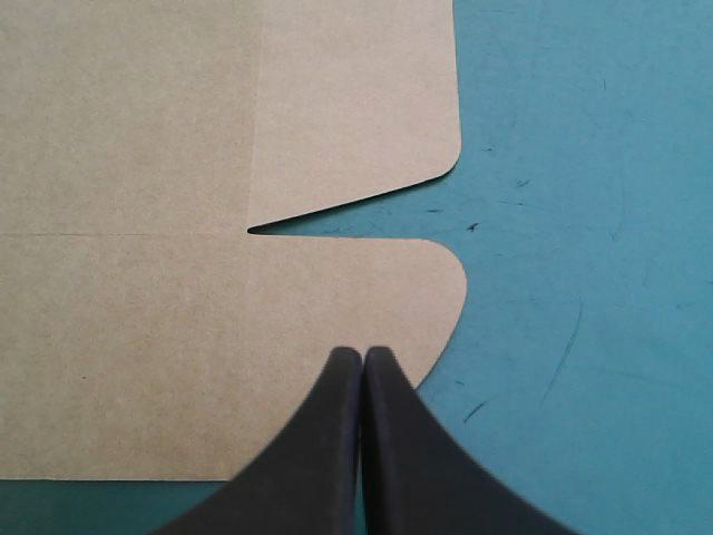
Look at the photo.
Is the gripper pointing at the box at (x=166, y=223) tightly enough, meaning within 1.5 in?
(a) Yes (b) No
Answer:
b
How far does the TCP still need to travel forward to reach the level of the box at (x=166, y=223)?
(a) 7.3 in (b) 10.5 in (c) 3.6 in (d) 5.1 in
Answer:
d
